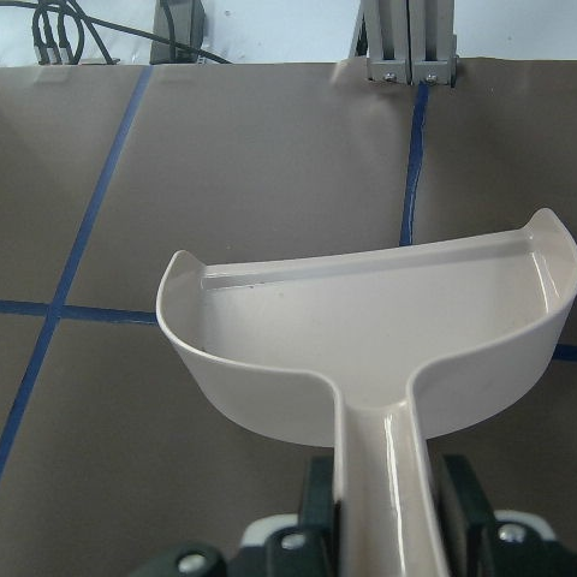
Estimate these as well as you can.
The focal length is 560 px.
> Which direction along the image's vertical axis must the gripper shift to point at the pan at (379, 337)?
Up
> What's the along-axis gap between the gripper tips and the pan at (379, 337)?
11.1 cm
